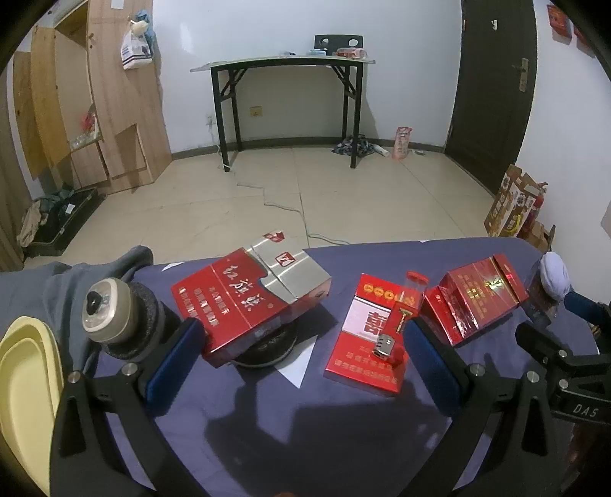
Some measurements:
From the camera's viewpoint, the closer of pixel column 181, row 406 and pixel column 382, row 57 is pixel column 181, row 406.
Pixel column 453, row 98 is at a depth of 155.3 centimetres.
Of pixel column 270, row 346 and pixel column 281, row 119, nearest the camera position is pixel column 270, row 346.
